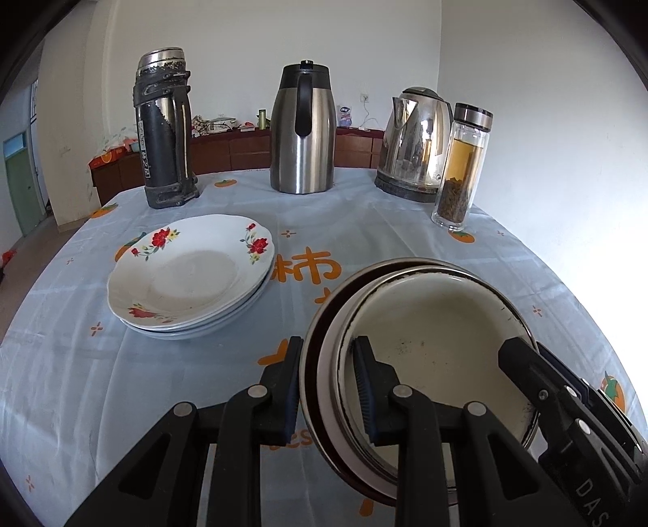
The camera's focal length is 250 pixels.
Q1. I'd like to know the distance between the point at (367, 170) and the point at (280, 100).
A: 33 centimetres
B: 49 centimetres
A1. A

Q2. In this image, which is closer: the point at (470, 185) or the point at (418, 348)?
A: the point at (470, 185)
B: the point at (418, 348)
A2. B

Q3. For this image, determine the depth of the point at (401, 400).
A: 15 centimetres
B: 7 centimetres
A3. B

